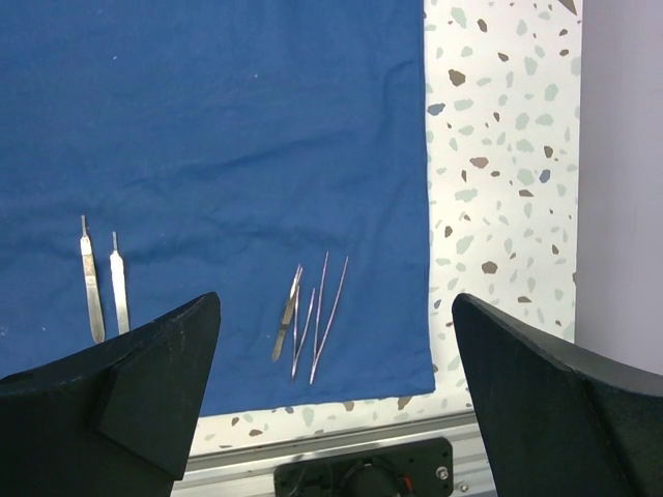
Query: What lateral offset separates the tweezers at (286, 320) from the gripper's fingertips (centimeters)? No need to be exact.
Result: 5 left
Query: Which side of the fingers is the cloth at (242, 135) on, and how far over (centimeters)? No need to be exact.
Result: 9 left
Query: How far forward is the tweezers at (286, 320), measured from the fingertips along where the gripper points (centimeters)? No need to be exact.
Result: 13
